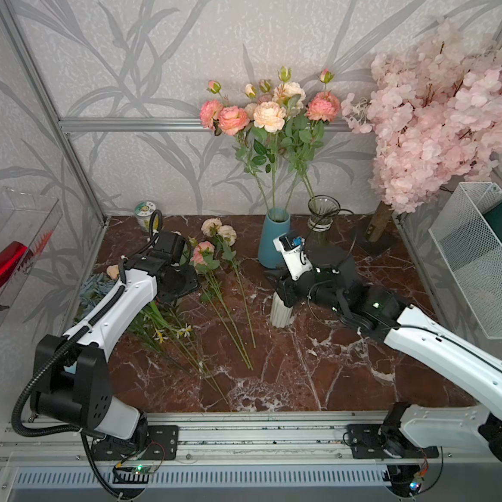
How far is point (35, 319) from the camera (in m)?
0.893
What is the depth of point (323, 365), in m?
0.876
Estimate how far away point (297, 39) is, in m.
0.812
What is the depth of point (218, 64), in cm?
85.1
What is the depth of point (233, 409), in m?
0.799
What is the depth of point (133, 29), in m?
0.789
